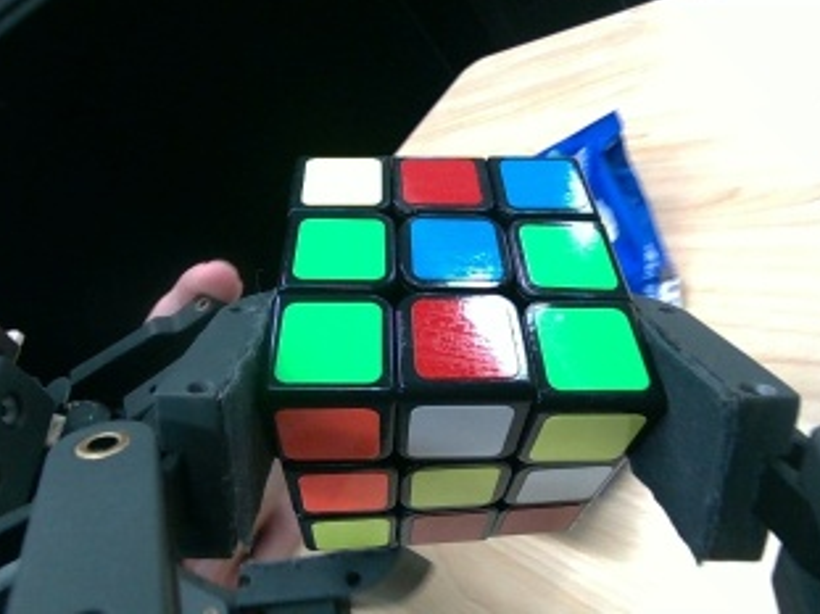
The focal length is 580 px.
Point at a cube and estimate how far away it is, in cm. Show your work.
Position in the image: (465, 393)
Edges: (269, 355), (643, 346)
Apparent size = √((643 − 269)² + (355 − 346)²) = 374 px
True size ≈ 5.4 cm
Depth = focal length × true size / apparent size = 580 × 5.4 / 374 = 8.4 cm
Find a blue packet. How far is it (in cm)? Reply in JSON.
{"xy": [591, 146], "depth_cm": 30.0}
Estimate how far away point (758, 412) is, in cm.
6.7
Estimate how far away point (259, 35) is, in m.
1.146
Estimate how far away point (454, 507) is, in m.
0.097
